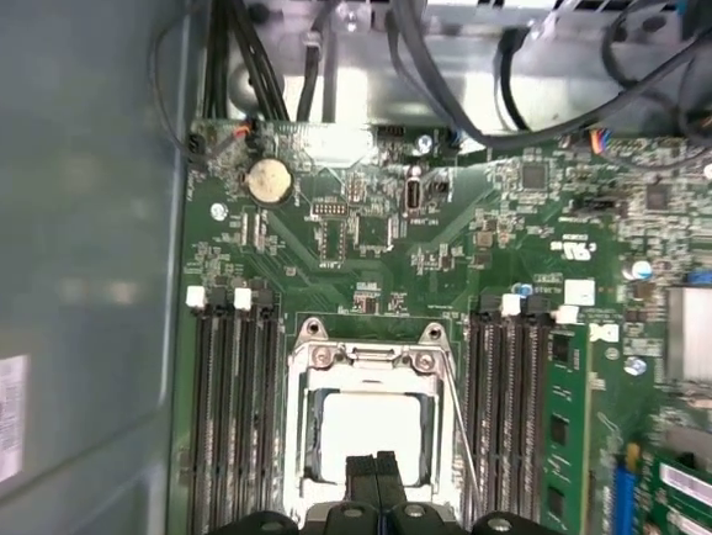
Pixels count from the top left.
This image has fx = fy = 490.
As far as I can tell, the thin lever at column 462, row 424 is 21.9 centimeters from the camera.
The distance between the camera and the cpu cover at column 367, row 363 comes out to 21.7 centimeters.
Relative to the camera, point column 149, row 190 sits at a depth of 19.5 centimeters.
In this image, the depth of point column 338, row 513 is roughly 10.8 centimeters.
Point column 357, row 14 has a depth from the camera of 24.5 centimeters.
